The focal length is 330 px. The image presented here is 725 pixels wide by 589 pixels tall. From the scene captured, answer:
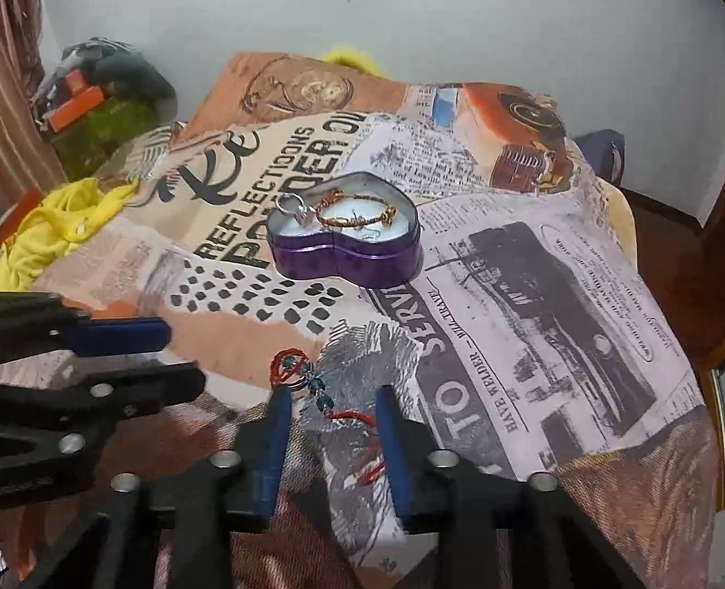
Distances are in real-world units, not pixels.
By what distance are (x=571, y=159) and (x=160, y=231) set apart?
59.8 cm

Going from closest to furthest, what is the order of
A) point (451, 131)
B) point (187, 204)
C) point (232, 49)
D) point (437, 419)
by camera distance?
point (437, 419)
point (187, 204)
point (451, 131)
point (232, 49)

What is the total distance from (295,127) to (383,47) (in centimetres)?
109.5

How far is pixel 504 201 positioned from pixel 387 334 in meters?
0.185

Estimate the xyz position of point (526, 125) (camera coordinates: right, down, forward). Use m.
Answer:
(0.318, -0.320, 0.522)

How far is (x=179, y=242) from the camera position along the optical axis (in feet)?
0.805

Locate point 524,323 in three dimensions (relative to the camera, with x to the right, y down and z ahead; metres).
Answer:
(0.092, 0.015, 0.174)

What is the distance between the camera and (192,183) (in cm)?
29.7

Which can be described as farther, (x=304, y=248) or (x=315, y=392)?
(x=304, y=248)

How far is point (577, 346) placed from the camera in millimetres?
159

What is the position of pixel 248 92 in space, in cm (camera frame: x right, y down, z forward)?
(-20.9, -39.7, 53.9)

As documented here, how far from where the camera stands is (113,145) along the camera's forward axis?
1.008m

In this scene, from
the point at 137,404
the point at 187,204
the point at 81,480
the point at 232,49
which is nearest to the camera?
the point at 81,480

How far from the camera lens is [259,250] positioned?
0.799ft

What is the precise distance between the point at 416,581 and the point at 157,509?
0.095 metres

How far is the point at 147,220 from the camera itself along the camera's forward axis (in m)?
0.248

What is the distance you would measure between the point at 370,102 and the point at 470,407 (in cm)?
56.5

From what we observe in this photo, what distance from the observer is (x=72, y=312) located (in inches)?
4.49

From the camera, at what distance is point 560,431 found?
4.93 inches

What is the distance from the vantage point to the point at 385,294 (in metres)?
0.201

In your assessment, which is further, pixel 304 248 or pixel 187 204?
pixel 187 204

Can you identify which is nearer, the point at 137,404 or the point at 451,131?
the point at 137,404

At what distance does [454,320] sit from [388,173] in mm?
177
